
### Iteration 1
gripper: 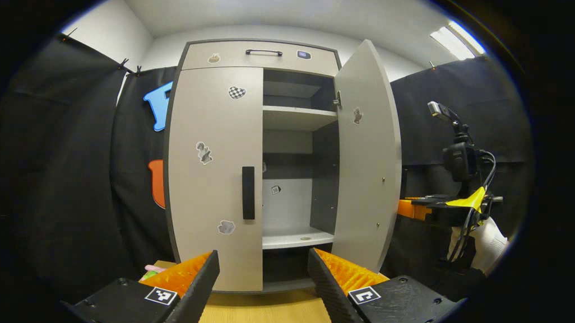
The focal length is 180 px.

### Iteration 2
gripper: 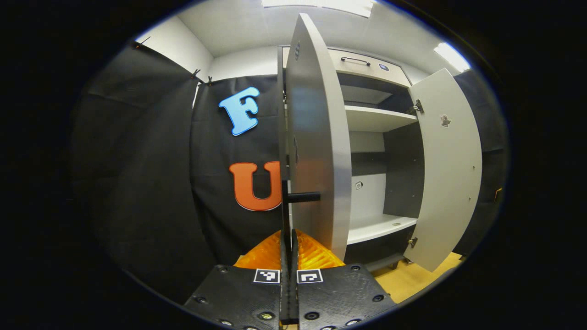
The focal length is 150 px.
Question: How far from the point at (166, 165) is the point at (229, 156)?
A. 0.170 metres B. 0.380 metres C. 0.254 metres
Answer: B. 0.380 metres

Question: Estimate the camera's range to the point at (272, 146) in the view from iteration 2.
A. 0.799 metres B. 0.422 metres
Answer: A. 0.799 metres

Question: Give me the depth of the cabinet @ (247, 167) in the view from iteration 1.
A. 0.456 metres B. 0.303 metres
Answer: A. 0.456 metres

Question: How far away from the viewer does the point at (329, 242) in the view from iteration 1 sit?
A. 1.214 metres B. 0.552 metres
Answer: B. 0.552 metres

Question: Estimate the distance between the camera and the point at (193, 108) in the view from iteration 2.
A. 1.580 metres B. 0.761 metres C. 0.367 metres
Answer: B. 0.761 metres

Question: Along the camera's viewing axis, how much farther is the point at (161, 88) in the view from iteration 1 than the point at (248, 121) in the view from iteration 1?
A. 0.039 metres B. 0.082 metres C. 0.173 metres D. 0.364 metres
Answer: D. 0.364 metres

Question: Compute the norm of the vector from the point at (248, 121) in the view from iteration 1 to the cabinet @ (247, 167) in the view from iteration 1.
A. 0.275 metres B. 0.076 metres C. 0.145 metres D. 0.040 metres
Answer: C. 0.145 metres

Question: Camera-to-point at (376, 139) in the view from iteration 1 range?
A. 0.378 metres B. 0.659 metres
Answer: A. 0.378 metres

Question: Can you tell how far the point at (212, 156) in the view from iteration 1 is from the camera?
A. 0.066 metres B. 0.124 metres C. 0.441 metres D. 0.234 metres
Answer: C. 0.441 metres

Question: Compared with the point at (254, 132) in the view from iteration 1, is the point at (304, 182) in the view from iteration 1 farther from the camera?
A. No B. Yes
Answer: B. Yes

